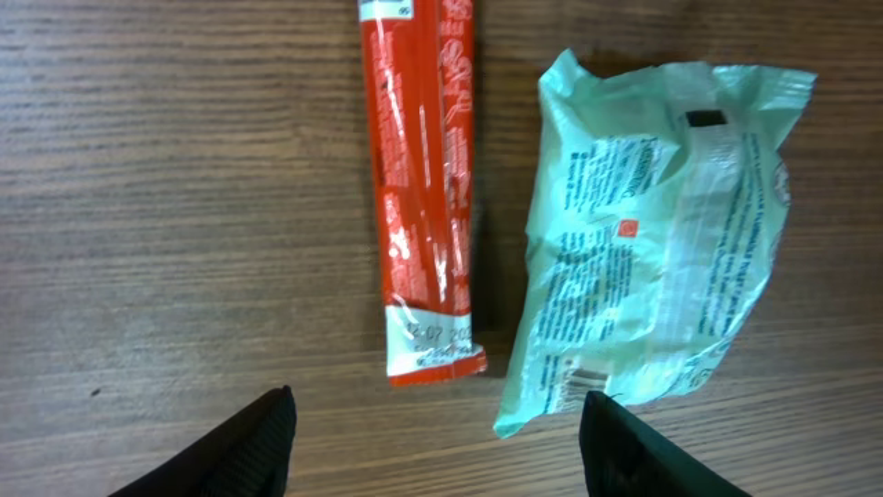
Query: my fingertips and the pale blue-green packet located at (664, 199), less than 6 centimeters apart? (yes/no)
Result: no
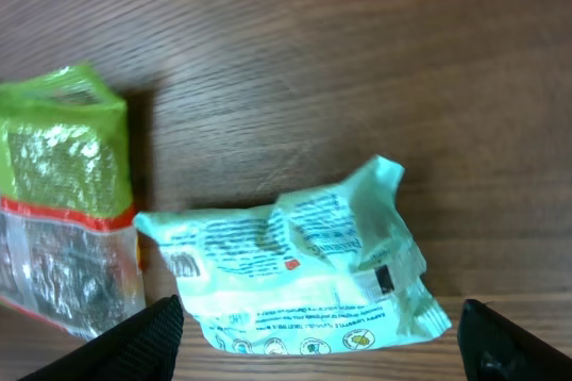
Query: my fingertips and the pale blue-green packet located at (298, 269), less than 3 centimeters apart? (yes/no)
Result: no
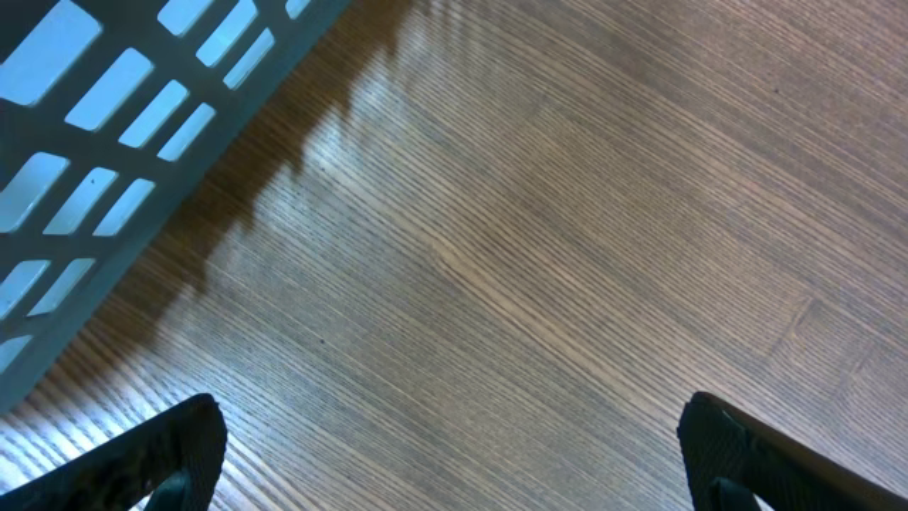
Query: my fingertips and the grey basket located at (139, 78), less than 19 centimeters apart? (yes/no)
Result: yes
